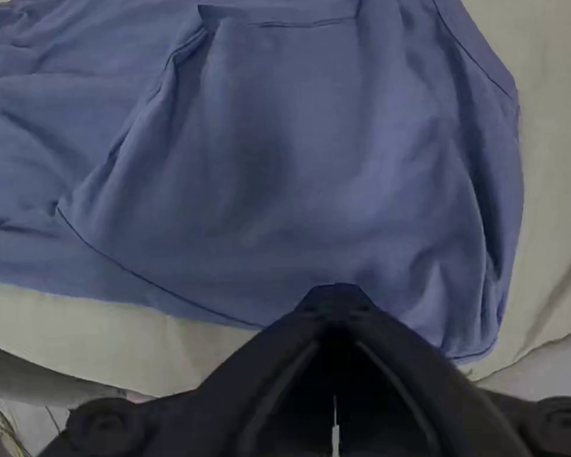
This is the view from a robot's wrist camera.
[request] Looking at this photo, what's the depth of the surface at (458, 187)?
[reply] Approx. 0.140 m
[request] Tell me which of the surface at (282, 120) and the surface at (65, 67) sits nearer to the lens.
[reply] The surface at (282, 120)
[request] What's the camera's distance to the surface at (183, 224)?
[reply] Approx. 0.170 m
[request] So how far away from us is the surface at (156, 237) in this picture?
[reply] Approx. 0.172 m
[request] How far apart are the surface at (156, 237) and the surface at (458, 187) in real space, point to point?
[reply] Approx. 0.154 m
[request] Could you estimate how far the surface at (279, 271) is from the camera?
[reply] Approx. 0.154 m
